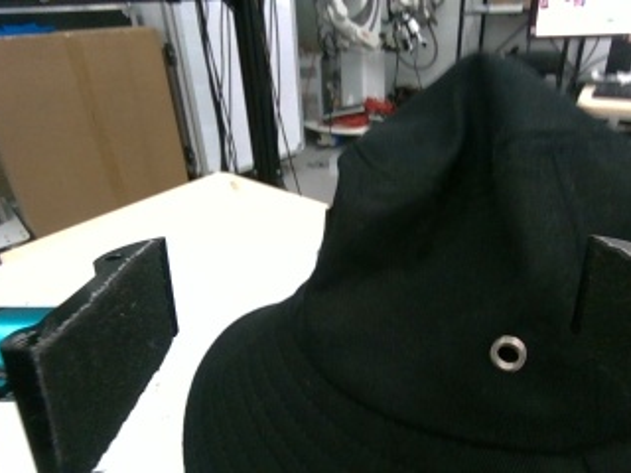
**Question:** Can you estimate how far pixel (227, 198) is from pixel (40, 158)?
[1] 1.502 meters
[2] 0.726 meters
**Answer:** 1

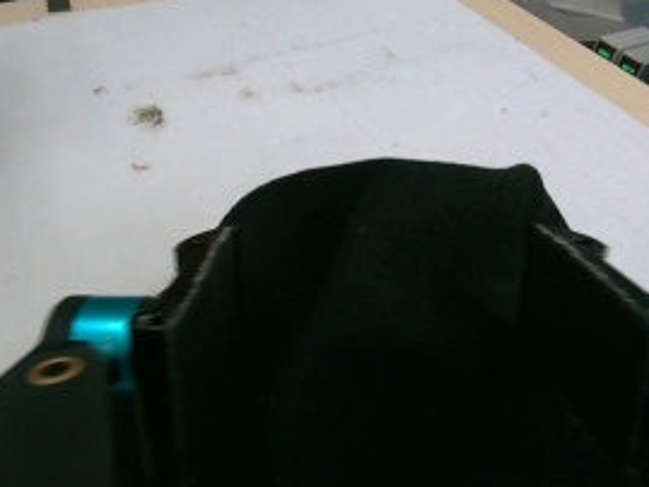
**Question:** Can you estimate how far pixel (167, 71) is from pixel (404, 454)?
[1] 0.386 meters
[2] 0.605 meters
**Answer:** 1

